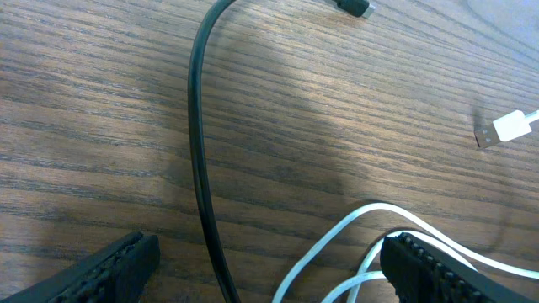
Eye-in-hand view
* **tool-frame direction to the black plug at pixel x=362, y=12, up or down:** up
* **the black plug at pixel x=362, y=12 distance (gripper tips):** 16.2 cm
